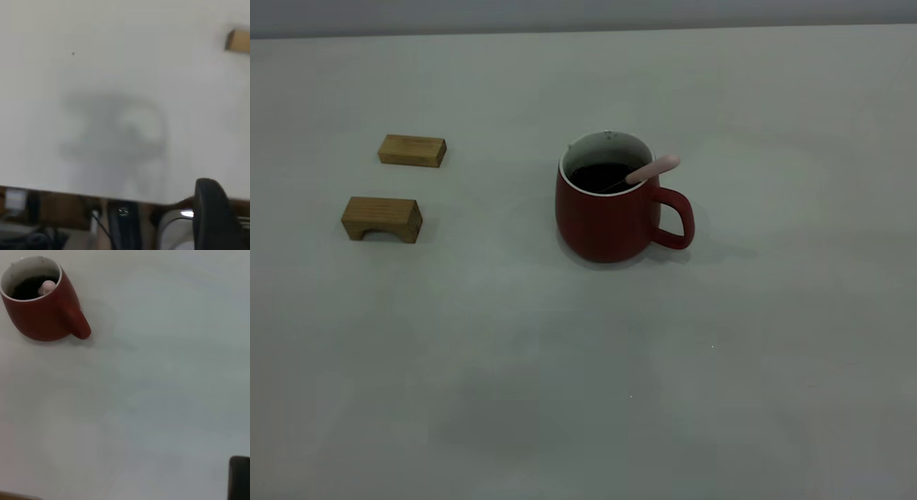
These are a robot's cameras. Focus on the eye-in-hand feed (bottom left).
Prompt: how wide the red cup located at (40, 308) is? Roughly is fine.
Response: 10 centimeters

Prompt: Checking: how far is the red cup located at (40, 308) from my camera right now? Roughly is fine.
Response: 53 centimeters

